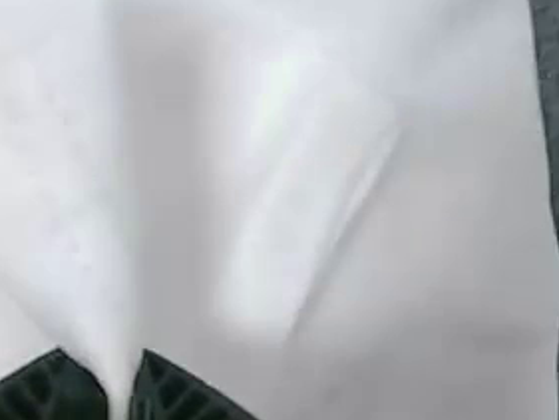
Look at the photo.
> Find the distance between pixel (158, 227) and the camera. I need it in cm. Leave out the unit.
13.5
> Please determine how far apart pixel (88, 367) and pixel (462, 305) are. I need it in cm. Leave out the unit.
6.3
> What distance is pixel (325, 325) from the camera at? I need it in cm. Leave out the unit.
14.6
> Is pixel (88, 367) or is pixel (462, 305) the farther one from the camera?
pixel (462, 305)
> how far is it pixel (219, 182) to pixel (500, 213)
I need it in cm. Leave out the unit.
4.7
